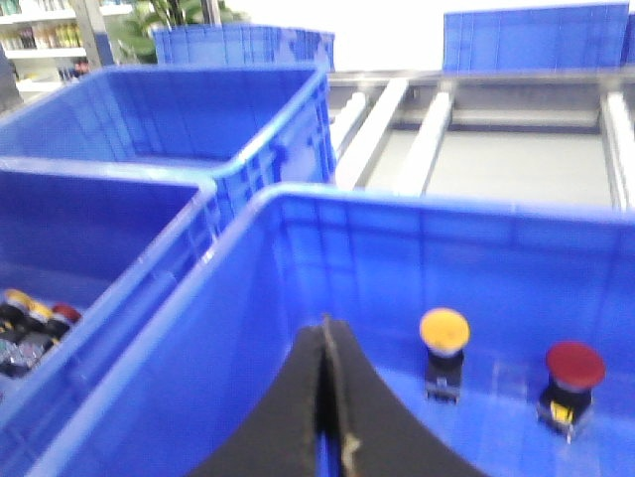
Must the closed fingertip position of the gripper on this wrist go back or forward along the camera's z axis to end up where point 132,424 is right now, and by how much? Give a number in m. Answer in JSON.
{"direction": "forward", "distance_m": 0.179}

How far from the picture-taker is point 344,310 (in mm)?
496

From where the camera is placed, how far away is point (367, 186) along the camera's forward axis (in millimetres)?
799

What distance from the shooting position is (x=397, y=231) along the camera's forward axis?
41.4 cm

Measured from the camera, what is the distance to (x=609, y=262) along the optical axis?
0.364 metres

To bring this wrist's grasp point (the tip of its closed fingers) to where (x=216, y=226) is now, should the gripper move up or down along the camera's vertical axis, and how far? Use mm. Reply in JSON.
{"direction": "up", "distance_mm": 33}

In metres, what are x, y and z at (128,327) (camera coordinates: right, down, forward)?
(-0.136, 0.073, 0.358)

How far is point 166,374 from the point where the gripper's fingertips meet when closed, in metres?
0.237

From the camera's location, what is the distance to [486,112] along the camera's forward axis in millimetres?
1013

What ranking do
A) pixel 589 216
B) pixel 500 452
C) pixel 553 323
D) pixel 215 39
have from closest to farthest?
1. pixel 589 216
2. pixel 500 452
3. pixel 553 323
4. pixel 215 39

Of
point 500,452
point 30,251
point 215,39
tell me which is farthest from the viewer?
point 215,39

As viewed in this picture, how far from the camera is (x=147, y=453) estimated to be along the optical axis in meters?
0.310

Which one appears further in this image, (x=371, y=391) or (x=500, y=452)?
(x=500, y=452)

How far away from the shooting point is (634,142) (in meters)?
0.778

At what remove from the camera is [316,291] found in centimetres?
49.5

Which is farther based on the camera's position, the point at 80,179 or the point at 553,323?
the point at 80,179

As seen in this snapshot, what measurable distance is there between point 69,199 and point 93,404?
336mm

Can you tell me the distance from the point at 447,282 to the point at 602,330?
0.414 feet

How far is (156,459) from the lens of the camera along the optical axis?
31.9 centimetres

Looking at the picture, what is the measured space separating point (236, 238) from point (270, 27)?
4.049 feet

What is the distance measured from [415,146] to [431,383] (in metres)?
0.513

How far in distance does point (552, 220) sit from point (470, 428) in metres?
0.183

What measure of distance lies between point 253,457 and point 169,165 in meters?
0.859

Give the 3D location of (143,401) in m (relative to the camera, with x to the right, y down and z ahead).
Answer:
(-0.105, 0.107, 0.302)

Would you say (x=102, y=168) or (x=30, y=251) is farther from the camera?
(x=30, y=251)

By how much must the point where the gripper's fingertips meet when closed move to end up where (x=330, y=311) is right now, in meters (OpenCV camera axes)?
(0.014, 0.055, 0.388)

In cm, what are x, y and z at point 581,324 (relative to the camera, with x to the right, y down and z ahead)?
(21.9, 8.0, 40.4)
